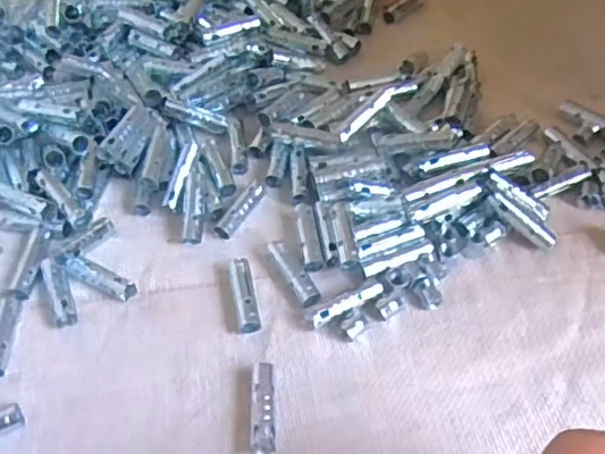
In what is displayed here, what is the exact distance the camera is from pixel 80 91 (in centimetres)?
41.3

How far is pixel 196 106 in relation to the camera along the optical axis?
1.283 ft

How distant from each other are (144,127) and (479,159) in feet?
0.624

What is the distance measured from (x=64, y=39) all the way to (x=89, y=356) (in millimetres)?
232

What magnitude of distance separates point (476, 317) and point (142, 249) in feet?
0.572

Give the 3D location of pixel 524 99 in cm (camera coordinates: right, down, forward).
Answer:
(14.0, -8.0, 40.9)

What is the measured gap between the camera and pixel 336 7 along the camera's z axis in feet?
1.504

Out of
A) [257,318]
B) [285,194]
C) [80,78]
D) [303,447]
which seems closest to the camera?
[303,447]

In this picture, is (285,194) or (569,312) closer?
(569,312)

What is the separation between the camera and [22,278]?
32.5 centimetres

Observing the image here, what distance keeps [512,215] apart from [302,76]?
0.166 metres

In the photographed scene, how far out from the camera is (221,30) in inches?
16.75

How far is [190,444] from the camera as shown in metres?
0.279

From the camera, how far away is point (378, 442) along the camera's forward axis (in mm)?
275

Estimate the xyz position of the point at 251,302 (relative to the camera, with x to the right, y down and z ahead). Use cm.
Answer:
(-2.5, 3.6, 31.2)

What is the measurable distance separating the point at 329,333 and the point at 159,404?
0.084 meters

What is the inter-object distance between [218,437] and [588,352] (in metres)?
0.172

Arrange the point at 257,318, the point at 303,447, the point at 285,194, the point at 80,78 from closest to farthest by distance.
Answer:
the point at 303,447
the point at 257,318
the point at 285,194
the point at 80,78

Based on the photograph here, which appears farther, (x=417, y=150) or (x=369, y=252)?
(x=417, y=150)

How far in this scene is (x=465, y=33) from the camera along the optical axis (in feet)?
1.466

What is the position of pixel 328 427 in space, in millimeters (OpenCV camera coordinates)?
(11, 86, 280)

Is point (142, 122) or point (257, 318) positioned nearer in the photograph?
point (257, 318)

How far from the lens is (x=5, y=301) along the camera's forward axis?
32.1 cm
